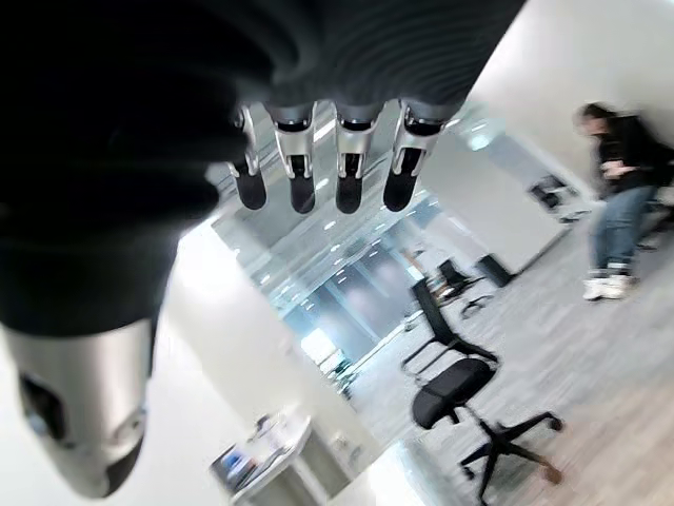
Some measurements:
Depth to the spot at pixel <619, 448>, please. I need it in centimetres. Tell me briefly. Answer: Approximately 119 cm.
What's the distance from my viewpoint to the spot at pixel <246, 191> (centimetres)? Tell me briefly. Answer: Its depth is about 18 cm.
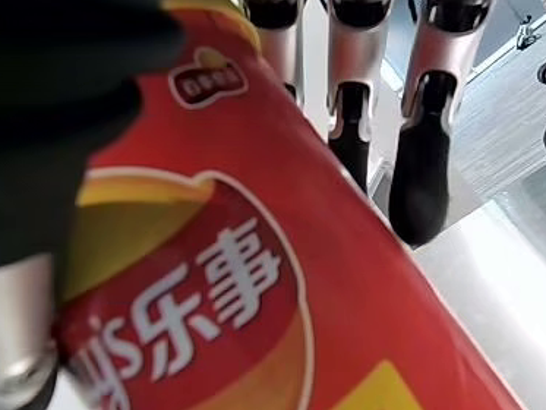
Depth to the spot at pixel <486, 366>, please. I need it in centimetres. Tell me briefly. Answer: Approximately 7 cm.
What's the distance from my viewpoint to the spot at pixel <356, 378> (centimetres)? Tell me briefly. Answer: Its depth is about 7 cm.
